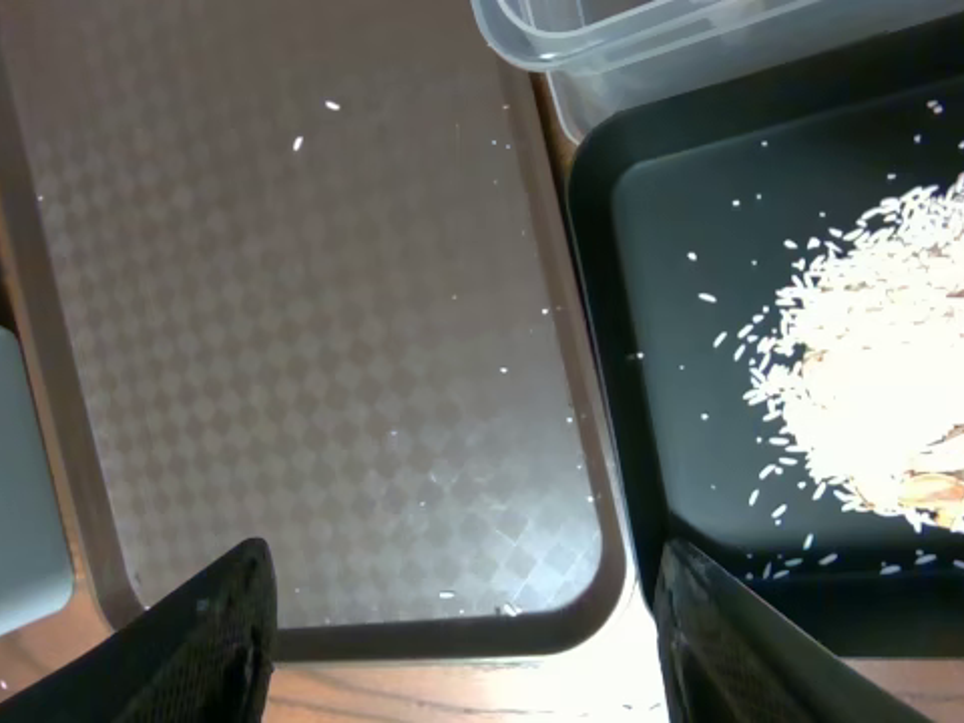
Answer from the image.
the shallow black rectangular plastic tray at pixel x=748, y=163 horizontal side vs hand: Right.
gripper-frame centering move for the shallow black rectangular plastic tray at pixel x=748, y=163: Right by 10.3 centimeters / up by 3.8 centimeters.
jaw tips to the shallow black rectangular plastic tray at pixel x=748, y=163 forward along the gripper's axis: 17.1 centimeters.
